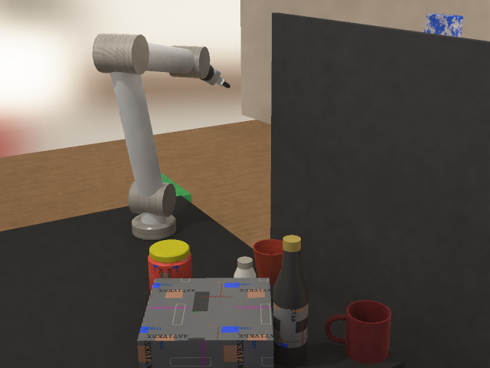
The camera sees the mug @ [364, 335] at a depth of 110.0 cm.
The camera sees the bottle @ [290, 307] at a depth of 106.9 cm.
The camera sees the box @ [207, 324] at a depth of 107.1 cm.
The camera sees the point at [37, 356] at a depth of 114.4 cm.
